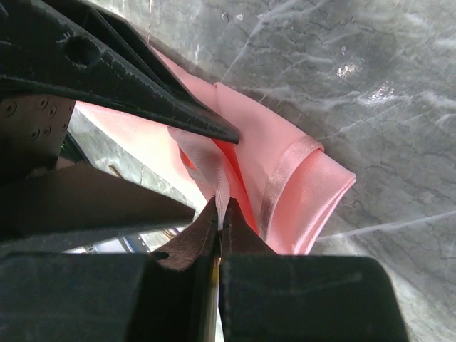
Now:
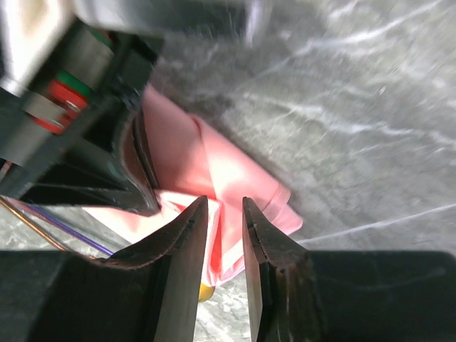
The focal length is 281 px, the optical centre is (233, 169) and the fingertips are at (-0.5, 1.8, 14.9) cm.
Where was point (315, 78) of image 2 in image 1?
[275, 54]
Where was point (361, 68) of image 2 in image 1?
[313, 29]
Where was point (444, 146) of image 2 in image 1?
[448, 112]
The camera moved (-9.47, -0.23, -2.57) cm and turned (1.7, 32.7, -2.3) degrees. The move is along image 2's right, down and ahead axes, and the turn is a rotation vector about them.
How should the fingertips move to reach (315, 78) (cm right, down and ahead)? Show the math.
Same point in image 1: (275, 54)
Lens distortion: small
Without the rotation = (275, 54) rotated by (-1.7, -32.7, 2.3) degrees = (112, 54)
Parallax in x = 112 - 315 = -203 px
Pixels from centre = 112 - 233 = -121 px
Depth = (focal length * move right - pixels from centre * move ahead) / parallax = (281 * (-9.47) - (-121) * (-2.57)) / (-203) = (-2661.07 - 310.97) / (-203) = -2972.04 / (-203) = 14.6 cm
Right of the camera = (x - centre x) * depth / focal length = (315 - 233) * 14.6 / 281 = 4.3 cm
Down from the camera = (y - centre y) * depth / focal length = (78 - 169) * 14.6 / 281 = -4.7 cm
From the fingertips = (right, down, depth) - fingertips = (4.3, -4.7, 14.6) - (-0.5, 1.8, 14.9) = (4.8, -6.5, -0.3) cm
Would the fingertips close on that exact spot? no
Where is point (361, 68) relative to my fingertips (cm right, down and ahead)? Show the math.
Same point in image 1: (313, 29)
Lens distortion: small
Without the rotation = (313, 29) rotated by (-1.7, -32.7, 2.3) degrees = (154, 39)
Parallax in x = 154 - 361 = -207 px
Pixels from centre = 154 - 233 = -79 px
Depth = (focal length * move right - pixels from centre * move ahead) / parallax = (281 * (-9.47) - (-79) * (-2.57)) / (-207) = (-2661.07 - 203.03) / (-207) = -2864.1 / (-207) = 13.8 cm
Right of the camera = (x - centre x) * depth / focal length = (361 - 233) * 13.8 / 281 = 6.3 cm
Down from the camera = (y - centre y) * depth / focal length = (68 - 169) * 13.8 / 281 = -5.0 cm
From the fingertips = (right, down, depth) - fingertips = (6.3, -5.0, 13.8) - (-0.5, 1.8, 14.9) = (6.8, -6.8, -1.1) cm
Would the fingertips close on that exact spot? no
